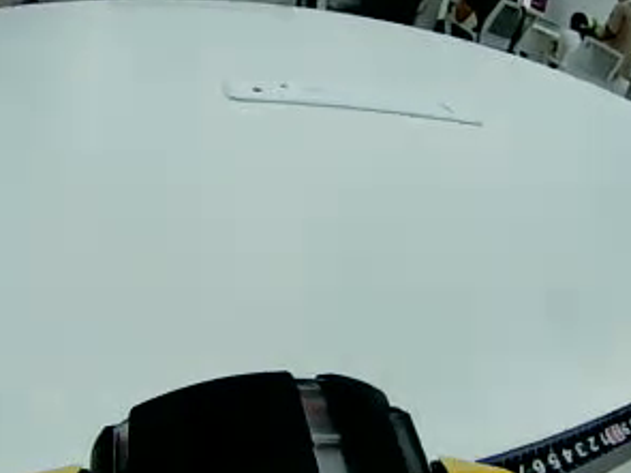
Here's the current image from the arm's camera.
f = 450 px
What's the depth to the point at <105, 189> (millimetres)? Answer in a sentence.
The point at <105, 189> lies at roughly 266 mm from the camera.
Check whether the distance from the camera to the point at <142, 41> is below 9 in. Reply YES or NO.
NO
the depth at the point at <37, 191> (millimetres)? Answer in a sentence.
The point at <37, 191> is at a depth of 252 mm.
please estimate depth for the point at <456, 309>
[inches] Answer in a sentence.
Measured from the camera, the point at <456, 309> is 9.6 in away.
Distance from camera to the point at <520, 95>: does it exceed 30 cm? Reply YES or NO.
YES
